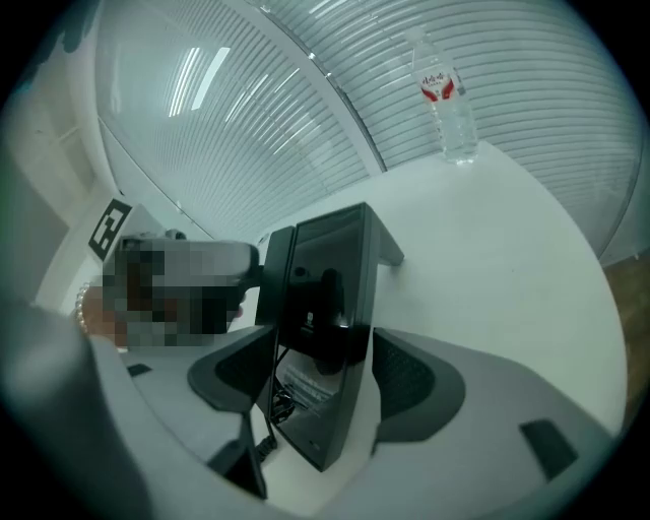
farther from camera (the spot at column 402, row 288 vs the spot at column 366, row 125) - The spot at column 366, row 125.
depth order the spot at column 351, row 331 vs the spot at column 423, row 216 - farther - The spot at column 423, row 216.
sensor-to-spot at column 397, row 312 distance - 154 mm.
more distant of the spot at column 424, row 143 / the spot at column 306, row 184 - The spot at column 306, row 184.
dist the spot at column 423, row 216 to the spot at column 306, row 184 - 370 mm.
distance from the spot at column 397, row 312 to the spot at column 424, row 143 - 371 mm.
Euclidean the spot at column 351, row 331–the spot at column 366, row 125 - 404 mm.
